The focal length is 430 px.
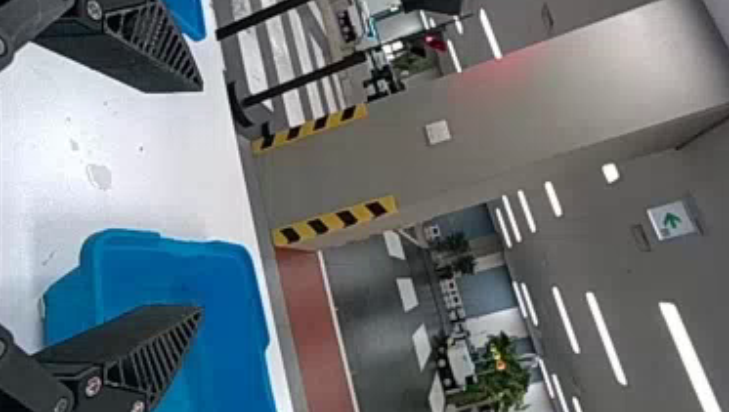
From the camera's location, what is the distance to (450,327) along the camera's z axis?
425.04 inches

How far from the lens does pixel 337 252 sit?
4069 millimetres

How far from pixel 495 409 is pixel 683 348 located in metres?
5.577

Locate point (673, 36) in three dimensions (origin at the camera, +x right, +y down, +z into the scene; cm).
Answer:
(166.4, -92.0, 229.6)

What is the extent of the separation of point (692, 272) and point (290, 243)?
3.045 m

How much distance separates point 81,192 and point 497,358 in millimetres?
10205

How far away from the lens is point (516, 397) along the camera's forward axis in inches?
341.20

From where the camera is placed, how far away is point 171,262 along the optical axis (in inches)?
16.07

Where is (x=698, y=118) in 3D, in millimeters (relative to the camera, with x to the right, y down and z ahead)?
(1794, -475, 2303)

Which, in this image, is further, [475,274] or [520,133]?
[475,274]

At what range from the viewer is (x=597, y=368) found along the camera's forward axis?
23.239 ft

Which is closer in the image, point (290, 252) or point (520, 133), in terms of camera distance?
point (520, 133)

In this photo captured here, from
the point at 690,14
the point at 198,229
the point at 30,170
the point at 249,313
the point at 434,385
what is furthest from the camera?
the point at 434,385

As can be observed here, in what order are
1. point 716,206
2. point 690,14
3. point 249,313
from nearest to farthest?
point 249,313 < point 690,14 < point 716,206

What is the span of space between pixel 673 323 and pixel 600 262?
1514mm

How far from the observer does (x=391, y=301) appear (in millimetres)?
6129

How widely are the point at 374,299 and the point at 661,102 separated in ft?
11.703

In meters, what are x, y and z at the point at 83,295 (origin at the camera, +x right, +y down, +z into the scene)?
(-0.190, 0.061, 0.280)

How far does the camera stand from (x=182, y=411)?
1.537ft

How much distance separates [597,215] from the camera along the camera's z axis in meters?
4.829

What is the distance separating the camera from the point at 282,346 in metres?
2.386

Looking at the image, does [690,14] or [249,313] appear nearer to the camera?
[249,313]

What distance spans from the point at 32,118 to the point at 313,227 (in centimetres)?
228.6
